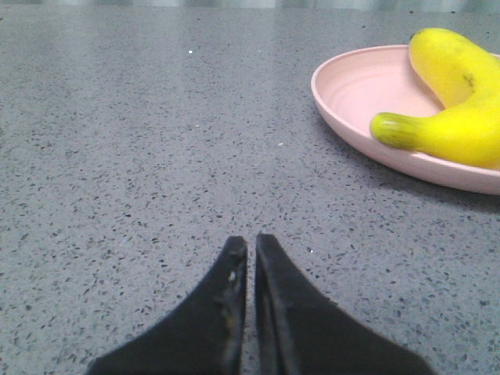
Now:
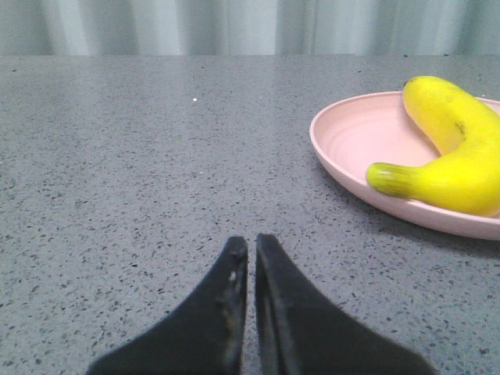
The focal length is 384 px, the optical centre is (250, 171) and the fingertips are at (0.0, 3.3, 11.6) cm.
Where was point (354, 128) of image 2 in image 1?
[357, 82]
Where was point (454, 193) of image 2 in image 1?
[461, 144]
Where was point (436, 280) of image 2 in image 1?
[437, 233]
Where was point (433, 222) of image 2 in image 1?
[436, 175]
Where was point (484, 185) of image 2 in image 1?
[493, 136]
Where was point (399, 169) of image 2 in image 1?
[405, 119]
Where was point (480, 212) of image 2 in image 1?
[487, 165]
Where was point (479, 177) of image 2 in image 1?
[488, 128]
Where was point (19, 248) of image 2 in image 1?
[7, 196]
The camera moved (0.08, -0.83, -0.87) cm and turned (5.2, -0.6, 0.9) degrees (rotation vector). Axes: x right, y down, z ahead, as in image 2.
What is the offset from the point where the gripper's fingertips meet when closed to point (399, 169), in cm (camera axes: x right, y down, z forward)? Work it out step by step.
Same point in image 1: (405, 119)
Lens distortion: small
With the camera's turn undone = (405, 119) rotated by (-5.2, 0.6, -0.9) degrees = (408, 152)
Disparity in y = 152 - 169 = -17 px
Pixels from centre = 152 - 171 = -19 px
Depth = (focal length * move down - pixels from centre * move ahead) / disparity = (384 * (-0.83) - (-19) * (-0.87)) / (-17) = (-318.72 - 16.53) / (-17) = -335.25 / (-17) = 19.7 cm
Right of the camera = (x - centre x) * depth / focal length = (399 - 250) * 19.7 / 384 = 7.6 cm
Down from the camera = (y - centre y) * depth / focal length = (169 - 171) * 19.7 / 384 = -0.1 cm
From the fingertips = (right, down, depth) - fingertips = (7.6, -0.1, 19.7) - (0.0, 3.3, 11.6) = (7.6, -3.4, 8.1) cm
Between the fingers? no
